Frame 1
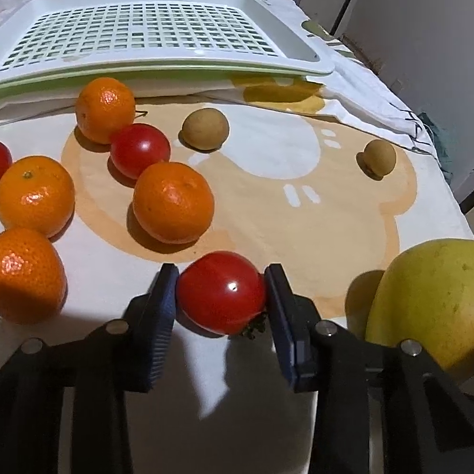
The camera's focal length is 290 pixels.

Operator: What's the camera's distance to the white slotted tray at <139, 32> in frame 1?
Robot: 9.9 inches
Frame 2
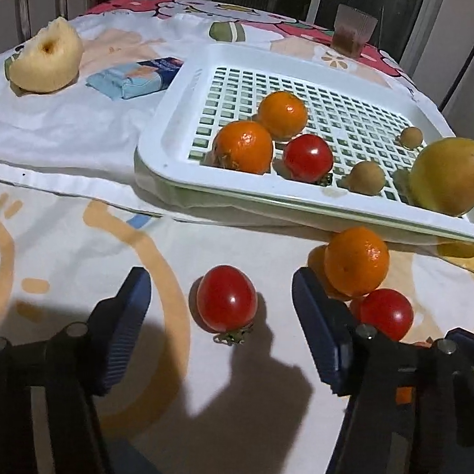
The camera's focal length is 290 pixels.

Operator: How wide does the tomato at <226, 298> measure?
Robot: 1.1 inches
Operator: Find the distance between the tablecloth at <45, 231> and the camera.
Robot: 6.0 inches
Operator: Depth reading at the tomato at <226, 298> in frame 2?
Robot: 4.8 inches
